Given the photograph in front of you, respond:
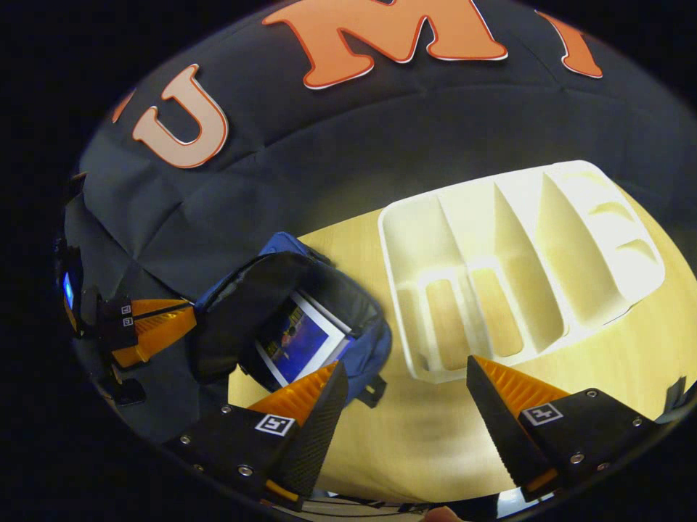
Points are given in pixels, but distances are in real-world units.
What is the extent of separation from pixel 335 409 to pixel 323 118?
43.3 centimetres

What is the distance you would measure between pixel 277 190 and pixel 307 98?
0.203 meters

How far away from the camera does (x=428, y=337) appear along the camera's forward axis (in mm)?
334

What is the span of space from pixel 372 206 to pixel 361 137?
0.191m

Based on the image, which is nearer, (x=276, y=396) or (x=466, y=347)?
(x=276, y=396)

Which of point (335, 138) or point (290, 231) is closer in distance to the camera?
point (335, 138)

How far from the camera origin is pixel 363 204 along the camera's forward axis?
512 millimetres

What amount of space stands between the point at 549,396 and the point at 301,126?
464 mm

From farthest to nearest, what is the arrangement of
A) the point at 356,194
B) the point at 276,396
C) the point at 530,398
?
the point at 356,194, the point at 276,396, the point at 530,398

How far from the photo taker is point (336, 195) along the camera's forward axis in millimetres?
476

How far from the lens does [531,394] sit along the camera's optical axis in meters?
0.065

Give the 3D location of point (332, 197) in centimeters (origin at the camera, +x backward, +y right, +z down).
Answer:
(-47.9, -3.7, -15.2)

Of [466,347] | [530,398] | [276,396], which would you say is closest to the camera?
[530,398]

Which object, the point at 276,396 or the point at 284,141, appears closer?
the point at 276,396

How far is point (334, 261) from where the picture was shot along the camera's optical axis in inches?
21.32

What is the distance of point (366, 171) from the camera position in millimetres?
434

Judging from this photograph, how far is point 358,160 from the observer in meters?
0.412

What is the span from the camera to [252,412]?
74 mm

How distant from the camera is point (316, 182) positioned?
1.430 feet

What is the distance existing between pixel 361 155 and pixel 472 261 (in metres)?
0.305

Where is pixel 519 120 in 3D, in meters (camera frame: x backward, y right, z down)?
(-0.254, 0.279, -0.292)

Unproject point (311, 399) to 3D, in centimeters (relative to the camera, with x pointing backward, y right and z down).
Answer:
(-9.7, -2.2, 7.7)
